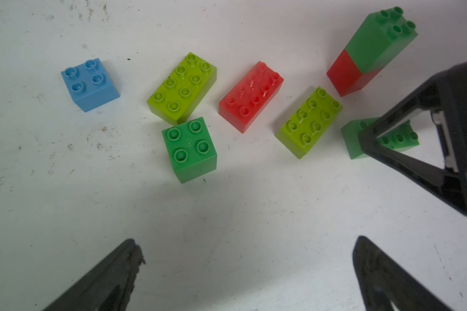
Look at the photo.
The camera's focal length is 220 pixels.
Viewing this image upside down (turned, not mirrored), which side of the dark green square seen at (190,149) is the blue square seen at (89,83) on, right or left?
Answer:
right
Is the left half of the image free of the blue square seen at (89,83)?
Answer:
no
